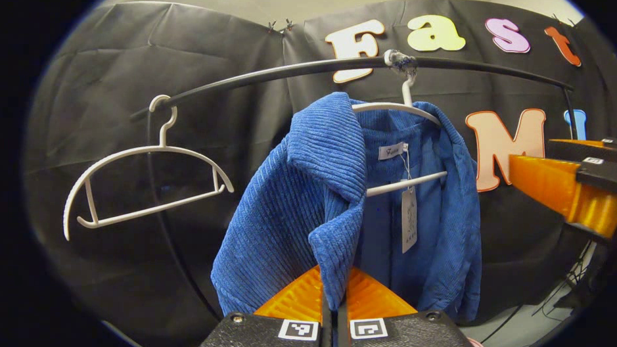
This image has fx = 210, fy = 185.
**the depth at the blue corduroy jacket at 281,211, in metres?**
0.130m.

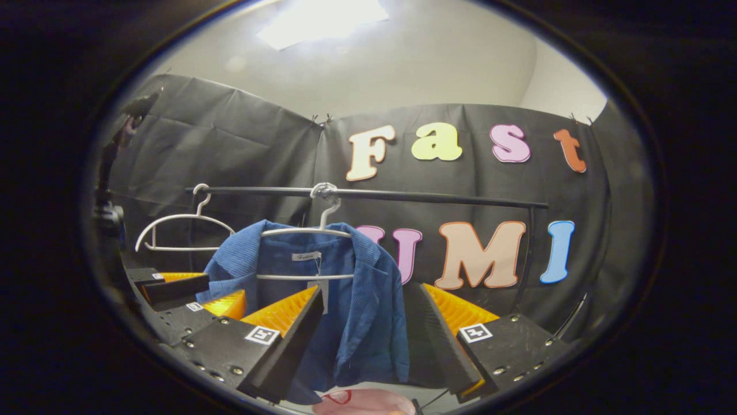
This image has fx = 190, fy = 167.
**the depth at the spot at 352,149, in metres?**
0.958m.

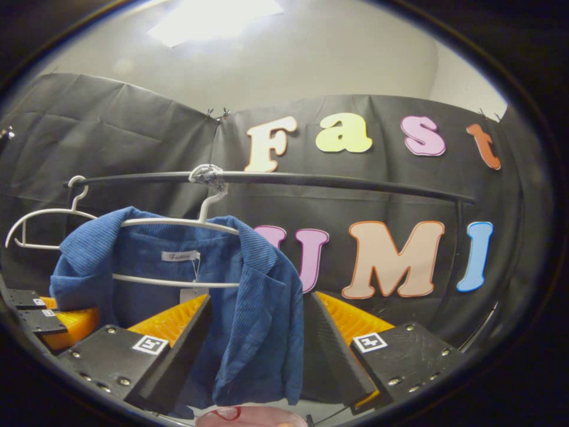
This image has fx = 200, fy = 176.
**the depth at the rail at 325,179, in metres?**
0.247m.

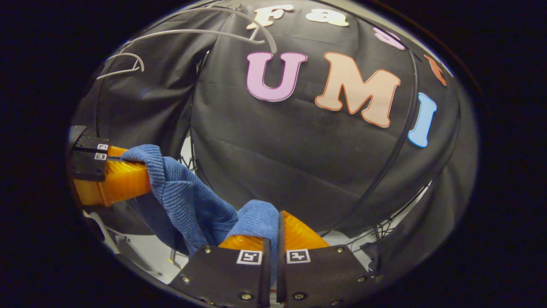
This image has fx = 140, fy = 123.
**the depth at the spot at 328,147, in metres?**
0.541m.

